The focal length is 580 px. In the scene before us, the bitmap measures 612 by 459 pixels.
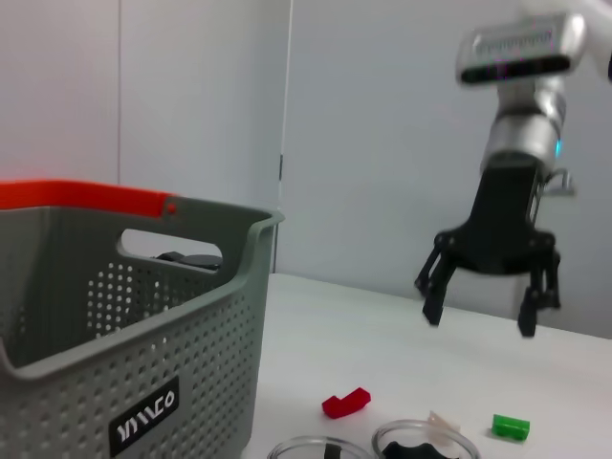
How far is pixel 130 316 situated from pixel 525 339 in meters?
0.521

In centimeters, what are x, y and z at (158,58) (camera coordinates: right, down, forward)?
(-16.2, -20.0, 67.1)

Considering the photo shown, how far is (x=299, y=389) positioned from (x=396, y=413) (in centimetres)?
9.9

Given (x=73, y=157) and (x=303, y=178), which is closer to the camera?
(x=73, y=157)

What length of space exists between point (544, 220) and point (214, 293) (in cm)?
65.6

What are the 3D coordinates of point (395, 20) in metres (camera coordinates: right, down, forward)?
(0.145, -0.325, 0.894)

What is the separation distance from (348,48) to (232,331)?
0.642m

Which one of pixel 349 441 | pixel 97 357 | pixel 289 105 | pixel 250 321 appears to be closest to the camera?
pixel 97 357

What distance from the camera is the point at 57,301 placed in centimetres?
55.5

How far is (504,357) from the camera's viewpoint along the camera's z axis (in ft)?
2.369

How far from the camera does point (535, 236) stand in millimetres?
432

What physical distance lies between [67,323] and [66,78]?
23.2 centimetres

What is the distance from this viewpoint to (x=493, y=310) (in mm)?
913

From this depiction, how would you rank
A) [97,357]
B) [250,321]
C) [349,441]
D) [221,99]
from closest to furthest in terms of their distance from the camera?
[97,357]
[250,321]
[349,441]
[221,99]

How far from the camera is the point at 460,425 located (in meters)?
0.549

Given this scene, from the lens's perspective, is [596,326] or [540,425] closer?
[540,425]

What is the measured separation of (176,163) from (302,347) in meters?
0.278

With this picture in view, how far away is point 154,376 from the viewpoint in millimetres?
324

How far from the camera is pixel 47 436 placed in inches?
10.30

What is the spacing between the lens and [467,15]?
0.860 m

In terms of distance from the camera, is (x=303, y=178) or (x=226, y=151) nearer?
(x=226, y=151)

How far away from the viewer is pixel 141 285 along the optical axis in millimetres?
543

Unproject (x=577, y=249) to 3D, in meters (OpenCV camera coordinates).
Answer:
(0.405, 0.023, 0.860)
